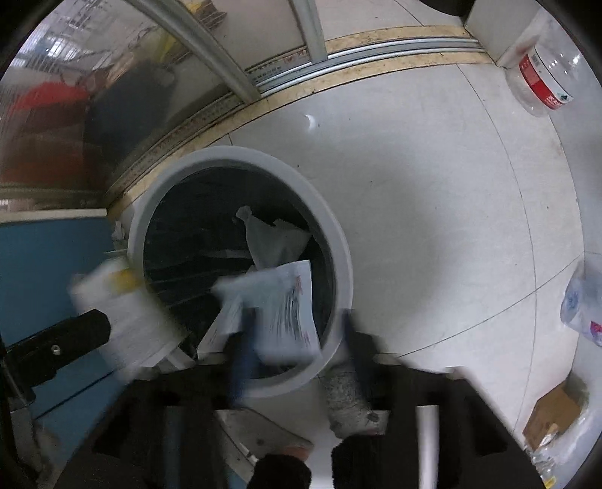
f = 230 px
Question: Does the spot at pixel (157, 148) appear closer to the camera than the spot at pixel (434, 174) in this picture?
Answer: Nope.

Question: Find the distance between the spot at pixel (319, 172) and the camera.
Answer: Its depth is about 16.2in.

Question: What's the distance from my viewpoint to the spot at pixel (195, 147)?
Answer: I'd say 18.1in.

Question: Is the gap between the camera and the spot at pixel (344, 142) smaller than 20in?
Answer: Yep.

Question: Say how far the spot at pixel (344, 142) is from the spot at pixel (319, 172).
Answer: Roughly 3.0in in a straight line.

